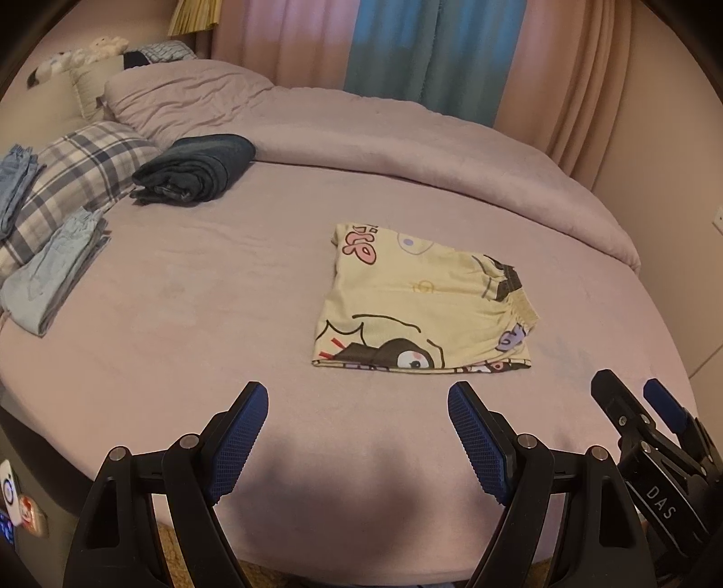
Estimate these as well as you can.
<question>Which has the larger depth value, the lilac bed @ [226, 317] or the surface at [480, 515]?</question>
<answer>the lilac bed @ [226, 317]</answer>
<question>Depth-wise, the surface at [485, 228] or the surface at [169, 412]: which comes first?</question>
<answer>the surface at [169, 412]</answer>
<question>How far is it from the surface at [542, 123] over to the surface at [488, 518]?</question>
<answer>64.3 inches</answer>
<question>Find the depth of the surface at [336, 105].</question>
<answer>33.3 inches</answer>
